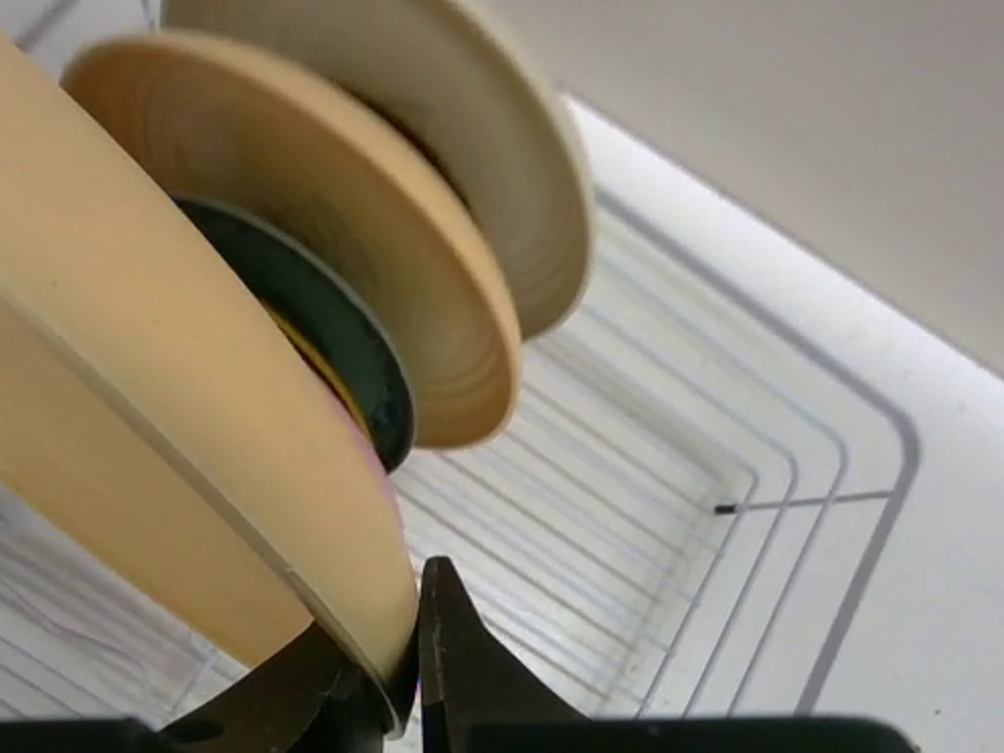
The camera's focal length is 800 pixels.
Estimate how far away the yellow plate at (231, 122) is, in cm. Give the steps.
Real span ≈ 15.4 cm
Edge pixels: (155, 34), (517, 396)
Span in pixels = √((517 − 155)² + (396 − 34)²) = 512 px
Depth = focal length × real span ÷ span in pixels = 800 × 15.4 ÷ 512 = 24.1 cm
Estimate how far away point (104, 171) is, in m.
0.086
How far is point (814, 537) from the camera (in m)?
0.454
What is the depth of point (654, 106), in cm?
45.6
